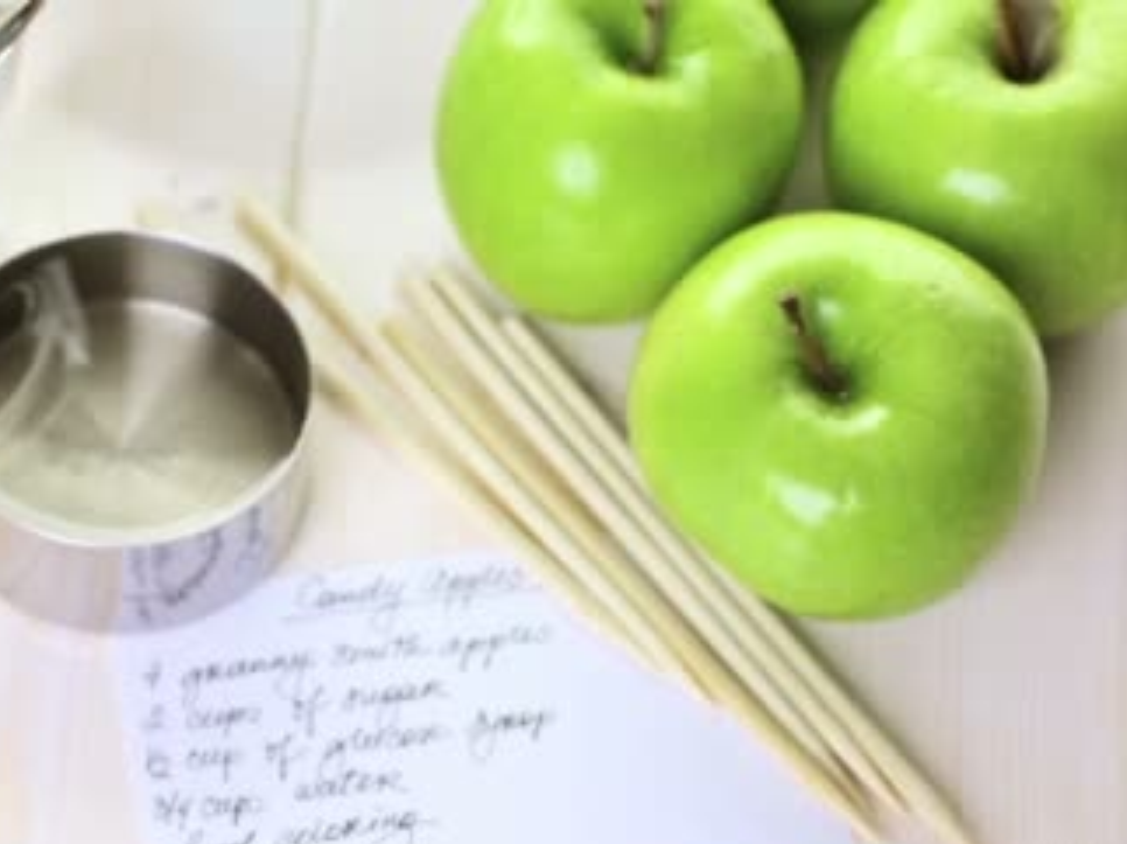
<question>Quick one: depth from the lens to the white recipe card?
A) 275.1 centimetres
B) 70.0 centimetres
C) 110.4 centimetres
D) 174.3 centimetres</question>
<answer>B</answer>
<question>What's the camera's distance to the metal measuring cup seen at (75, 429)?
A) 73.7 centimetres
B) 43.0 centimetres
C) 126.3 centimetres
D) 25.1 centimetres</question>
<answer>A</answer>
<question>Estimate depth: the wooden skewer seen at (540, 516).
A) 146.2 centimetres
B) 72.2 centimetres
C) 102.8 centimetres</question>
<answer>B</answer>
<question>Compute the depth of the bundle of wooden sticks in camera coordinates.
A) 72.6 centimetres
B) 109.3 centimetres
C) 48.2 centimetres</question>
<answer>A</answer>
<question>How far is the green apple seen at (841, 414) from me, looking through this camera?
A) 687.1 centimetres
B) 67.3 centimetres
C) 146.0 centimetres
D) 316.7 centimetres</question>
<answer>B</answer>
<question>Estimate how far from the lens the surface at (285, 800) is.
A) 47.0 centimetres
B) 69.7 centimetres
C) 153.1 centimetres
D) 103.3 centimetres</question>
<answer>B</answer>
